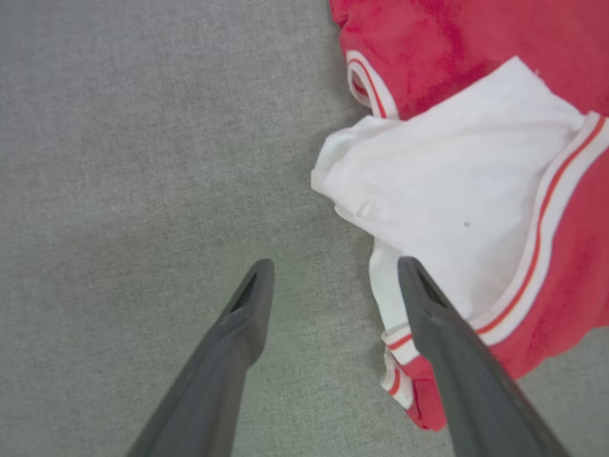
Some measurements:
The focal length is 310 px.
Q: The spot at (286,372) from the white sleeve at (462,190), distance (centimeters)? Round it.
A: Best guess: 14 cm.
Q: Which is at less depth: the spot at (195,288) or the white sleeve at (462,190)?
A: The white sleeve at (462,190) sits closer.
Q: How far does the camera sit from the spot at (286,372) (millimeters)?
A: Estimated at 183 mm.
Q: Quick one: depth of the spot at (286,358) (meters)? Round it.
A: It's about 0.18 m away.
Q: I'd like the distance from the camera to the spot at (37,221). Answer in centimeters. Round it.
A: Roughly 22 cm.
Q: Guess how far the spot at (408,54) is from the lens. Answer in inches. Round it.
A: Roughly 7 in from the viewpoint.
